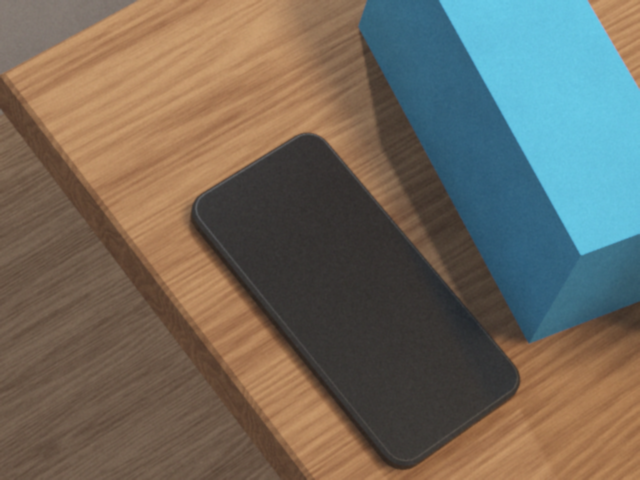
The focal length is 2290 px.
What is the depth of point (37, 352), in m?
1.789
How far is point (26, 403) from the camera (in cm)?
176.8
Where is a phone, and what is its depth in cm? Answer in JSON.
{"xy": [355, 300], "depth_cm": 97.4}
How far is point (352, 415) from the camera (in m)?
0.952
